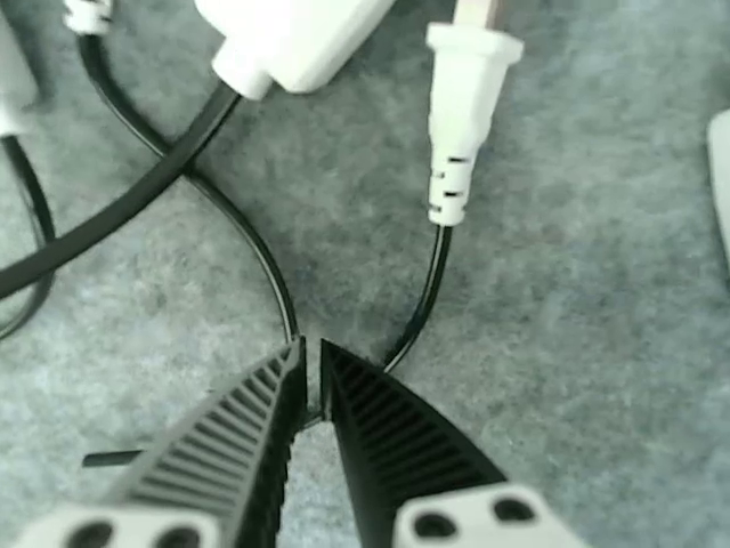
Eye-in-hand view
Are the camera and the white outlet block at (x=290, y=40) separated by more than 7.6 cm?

yes

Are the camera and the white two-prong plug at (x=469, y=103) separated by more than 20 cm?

no

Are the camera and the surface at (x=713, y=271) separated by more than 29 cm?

no

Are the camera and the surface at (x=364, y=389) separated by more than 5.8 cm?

yes

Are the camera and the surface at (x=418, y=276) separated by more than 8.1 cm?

yes

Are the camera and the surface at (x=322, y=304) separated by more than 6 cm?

yes

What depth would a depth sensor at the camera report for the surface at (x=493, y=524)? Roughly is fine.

About 7 cm from the camera.

